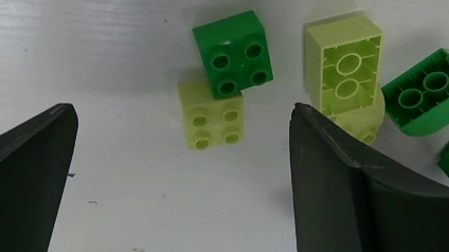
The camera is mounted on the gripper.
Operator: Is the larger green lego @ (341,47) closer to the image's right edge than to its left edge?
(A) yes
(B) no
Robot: A
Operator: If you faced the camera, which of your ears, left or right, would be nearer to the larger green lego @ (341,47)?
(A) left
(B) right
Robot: A
